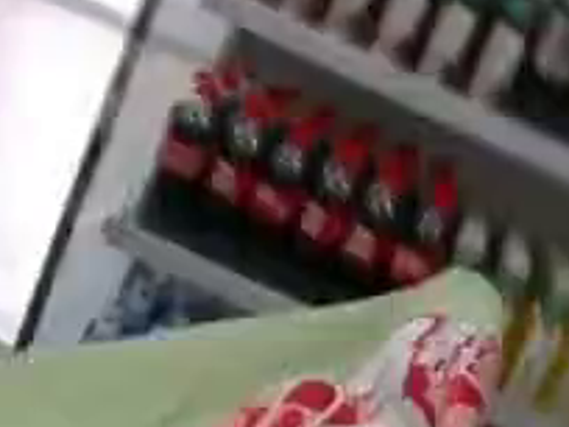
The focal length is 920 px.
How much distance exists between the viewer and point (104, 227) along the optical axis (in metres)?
1.344

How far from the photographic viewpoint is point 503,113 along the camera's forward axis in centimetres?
128.1

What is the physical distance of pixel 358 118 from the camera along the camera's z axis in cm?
156.1

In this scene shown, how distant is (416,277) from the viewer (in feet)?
4.228

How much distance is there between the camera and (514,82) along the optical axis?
127.7cm

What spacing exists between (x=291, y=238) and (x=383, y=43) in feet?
0.997

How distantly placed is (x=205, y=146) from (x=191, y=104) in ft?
0.221

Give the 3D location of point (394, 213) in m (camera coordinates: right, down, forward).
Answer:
(0.159, 0.000, 1.294)

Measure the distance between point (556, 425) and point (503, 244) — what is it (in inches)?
10.71

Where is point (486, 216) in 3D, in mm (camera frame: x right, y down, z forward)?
(326, 4, 1451)

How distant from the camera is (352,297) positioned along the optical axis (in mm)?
1315

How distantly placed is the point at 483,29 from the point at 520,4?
6.0cm

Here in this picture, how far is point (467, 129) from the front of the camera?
4.099 feet

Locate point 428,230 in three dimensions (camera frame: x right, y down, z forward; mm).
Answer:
(205, 24, 1286)

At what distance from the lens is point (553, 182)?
1533 millimetres

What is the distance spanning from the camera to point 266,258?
1337mm

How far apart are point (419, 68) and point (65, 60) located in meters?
0.973
